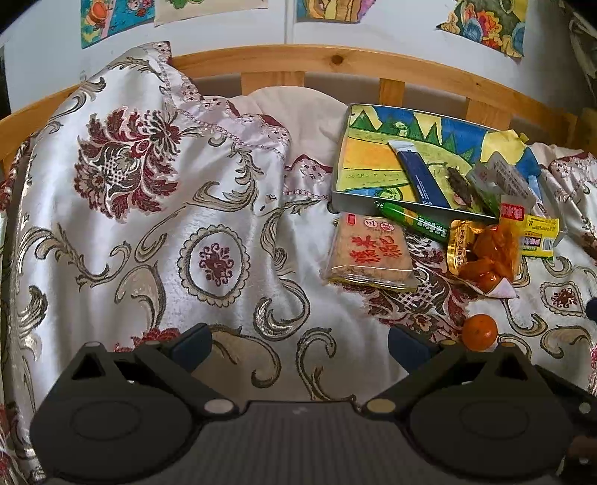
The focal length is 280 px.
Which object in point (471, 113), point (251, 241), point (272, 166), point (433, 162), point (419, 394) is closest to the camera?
point (419, 394)

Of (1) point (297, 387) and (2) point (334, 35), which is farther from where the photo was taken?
(2) point (334, 35)

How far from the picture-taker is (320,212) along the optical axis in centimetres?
34.0

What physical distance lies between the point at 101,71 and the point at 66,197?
0.814ft

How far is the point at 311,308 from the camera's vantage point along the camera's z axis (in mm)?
225

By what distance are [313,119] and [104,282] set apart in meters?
0.407

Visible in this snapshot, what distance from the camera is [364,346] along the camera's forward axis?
0.202 meters

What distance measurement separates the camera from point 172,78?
0.344 meters

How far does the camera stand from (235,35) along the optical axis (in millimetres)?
418

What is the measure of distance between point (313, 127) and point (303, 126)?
19mm

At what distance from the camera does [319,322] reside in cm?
21.5

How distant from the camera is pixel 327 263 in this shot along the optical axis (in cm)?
26.6

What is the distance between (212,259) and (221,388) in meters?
0.110

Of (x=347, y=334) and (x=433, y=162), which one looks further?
(x=433, y=162)

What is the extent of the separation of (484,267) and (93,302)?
369 millimetres

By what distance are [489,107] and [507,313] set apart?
45.4 cm

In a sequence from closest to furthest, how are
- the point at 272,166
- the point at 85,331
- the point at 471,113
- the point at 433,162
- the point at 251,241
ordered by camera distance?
the point at 85,331 < the point at 251,241 < the point at 272,166 < the point at 433,162 < the point at 471,113

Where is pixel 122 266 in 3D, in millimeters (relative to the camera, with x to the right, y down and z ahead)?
(-161, 7, 213)

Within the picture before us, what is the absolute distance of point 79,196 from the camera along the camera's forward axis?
0.198 meters

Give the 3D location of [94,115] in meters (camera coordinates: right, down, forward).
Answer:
(-0.260, -0.182, 0.242)

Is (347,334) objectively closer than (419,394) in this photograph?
No

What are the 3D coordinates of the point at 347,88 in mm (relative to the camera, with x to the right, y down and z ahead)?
(87, -320, 444)

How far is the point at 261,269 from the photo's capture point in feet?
0.798
